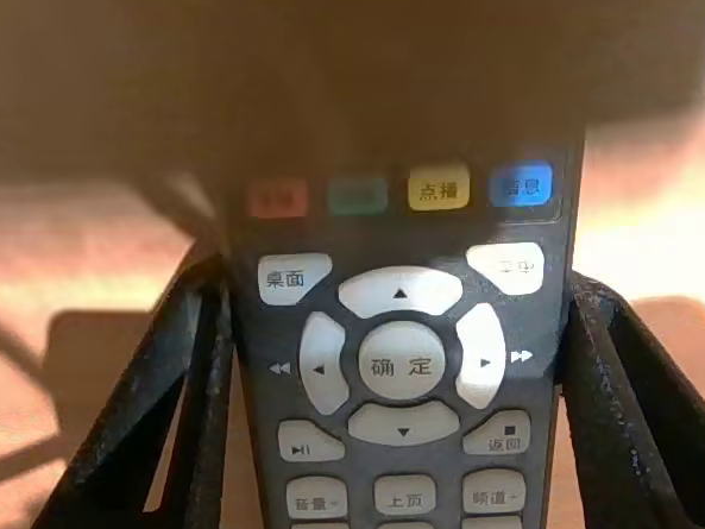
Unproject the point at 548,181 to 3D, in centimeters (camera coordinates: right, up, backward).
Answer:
(3.0, 1.3, -11.9)

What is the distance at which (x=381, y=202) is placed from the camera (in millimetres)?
119

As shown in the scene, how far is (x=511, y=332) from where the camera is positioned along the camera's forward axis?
12.6 cm

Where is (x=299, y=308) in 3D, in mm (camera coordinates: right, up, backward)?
(-9, -7, -125)

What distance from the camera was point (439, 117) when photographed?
132mm

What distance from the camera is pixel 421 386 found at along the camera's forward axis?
129mm

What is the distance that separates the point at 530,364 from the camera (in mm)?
128

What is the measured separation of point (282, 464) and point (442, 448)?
0.03m

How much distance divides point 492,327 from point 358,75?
4.7 cm

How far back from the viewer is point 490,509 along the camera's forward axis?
0.449 feet

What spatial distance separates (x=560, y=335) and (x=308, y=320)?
0.04 m

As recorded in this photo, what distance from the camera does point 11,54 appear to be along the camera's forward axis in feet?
0.42

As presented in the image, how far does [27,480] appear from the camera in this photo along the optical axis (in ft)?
0.51

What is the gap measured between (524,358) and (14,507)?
0.362ft

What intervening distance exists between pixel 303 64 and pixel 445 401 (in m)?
0.06

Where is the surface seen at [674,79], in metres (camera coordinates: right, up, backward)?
(0.053, 0.030, -0.130)

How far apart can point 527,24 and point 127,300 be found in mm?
86

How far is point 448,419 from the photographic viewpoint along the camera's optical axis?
131 mm
